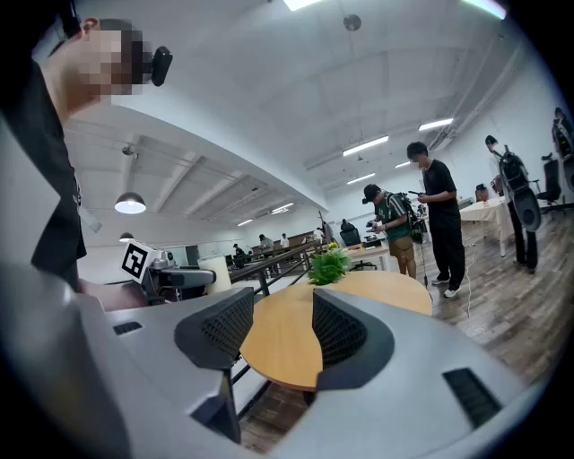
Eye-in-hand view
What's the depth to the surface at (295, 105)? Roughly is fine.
2.2 meters.
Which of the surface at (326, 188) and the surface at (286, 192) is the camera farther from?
The surface at (326, 188).
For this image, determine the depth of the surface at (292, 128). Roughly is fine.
2.8 meters.
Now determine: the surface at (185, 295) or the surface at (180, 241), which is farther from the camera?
The surface at (180, 241).
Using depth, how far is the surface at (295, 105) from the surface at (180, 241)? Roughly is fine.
6.5 meters.
